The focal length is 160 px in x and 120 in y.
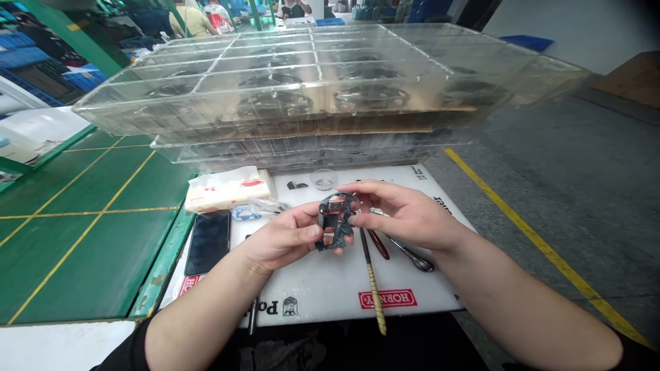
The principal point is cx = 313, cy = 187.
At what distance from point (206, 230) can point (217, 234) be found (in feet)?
0.091

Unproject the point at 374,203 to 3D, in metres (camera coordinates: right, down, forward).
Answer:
(0.101, 0.035, 0.269)

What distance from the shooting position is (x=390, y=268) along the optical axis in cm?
28.8

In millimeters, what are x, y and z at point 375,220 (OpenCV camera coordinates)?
(70, 51, 185)

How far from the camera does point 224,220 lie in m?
0.356

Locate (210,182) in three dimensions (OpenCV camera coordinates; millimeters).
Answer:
(-220, -13, 343)

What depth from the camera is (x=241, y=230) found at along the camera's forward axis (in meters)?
0.353

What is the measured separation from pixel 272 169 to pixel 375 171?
0.272 m

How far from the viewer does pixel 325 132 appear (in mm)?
259

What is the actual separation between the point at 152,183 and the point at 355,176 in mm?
597

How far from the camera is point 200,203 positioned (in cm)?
34.1

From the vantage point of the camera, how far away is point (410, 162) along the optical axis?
439 mm

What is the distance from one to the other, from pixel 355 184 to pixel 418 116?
17.7 centimetres

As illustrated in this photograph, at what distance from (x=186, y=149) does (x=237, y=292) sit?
0.333 meters

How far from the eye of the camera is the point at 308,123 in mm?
258

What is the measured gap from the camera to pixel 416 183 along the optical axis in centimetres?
40.5

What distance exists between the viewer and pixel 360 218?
0.608 ft

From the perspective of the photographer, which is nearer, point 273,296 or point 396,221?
point 396,221

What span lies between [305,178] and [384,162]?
0.225m
